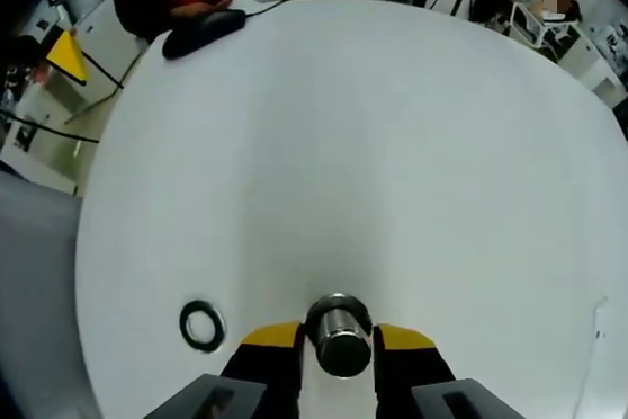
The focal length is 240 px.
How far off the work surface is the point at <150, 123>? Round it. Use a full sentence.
The point at <150, 123> is 0 inches above the work surface.
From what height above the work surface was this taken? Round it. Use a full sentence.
The camera is 6 inches above the work surface.
